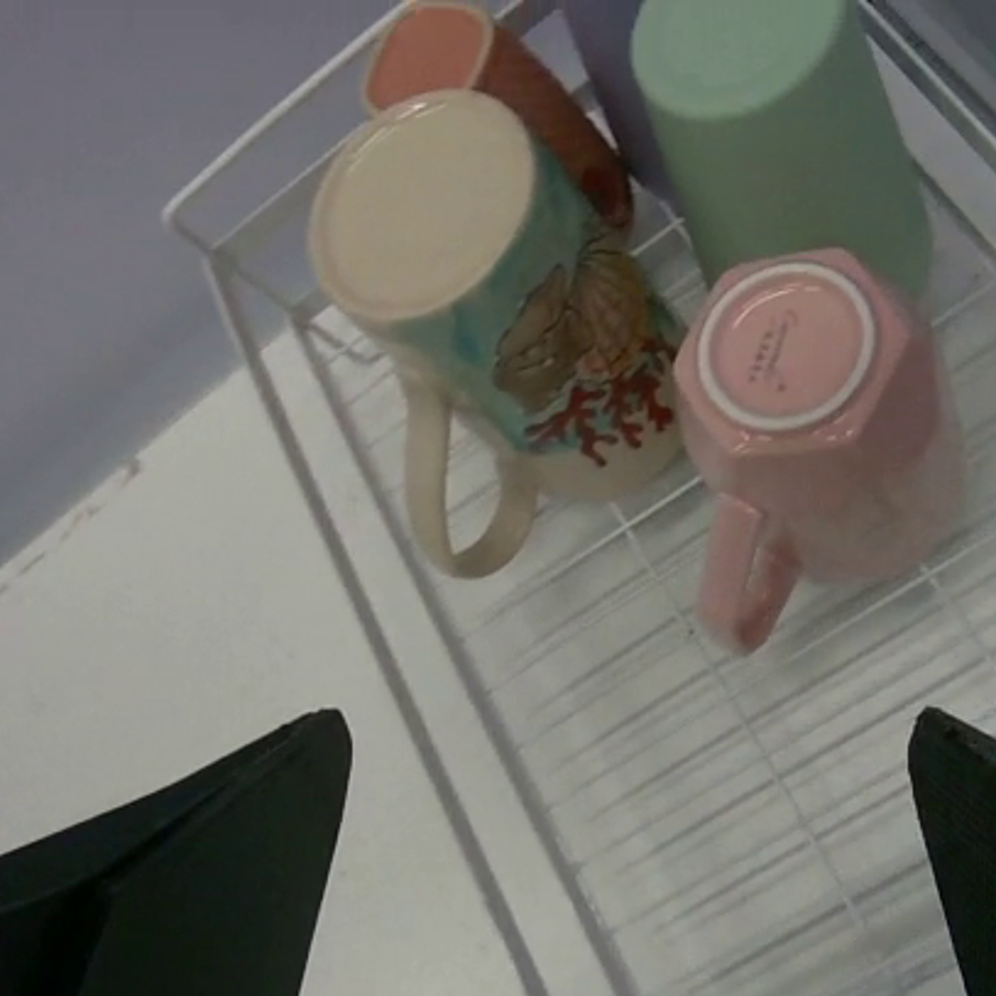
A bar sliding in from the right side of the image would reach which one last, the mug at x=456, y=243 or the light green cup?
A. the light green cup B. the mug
B
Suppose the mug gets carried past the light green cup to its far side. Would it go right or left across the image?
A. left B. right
B
